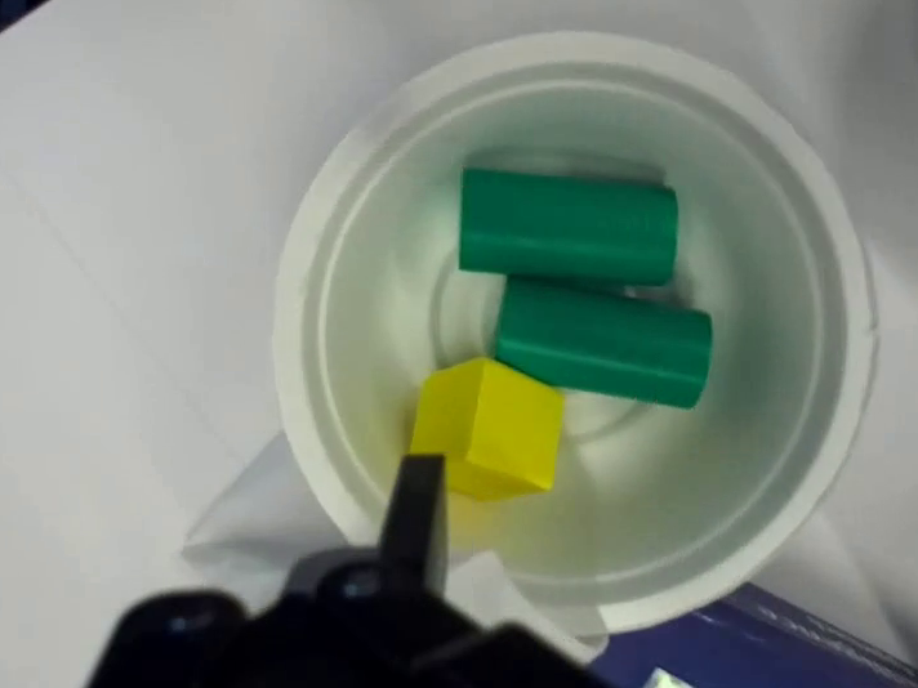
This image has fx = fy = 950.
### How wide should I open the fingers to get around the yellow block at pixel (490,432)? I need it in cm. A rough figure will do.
4

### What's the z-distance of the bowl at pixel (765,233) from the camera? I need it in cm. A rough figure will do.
27

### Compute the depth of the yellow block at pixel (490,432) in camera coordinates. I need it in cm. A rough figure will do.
26

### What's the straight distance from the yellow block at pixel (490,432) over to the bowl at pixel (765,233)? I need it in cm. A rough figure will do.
10

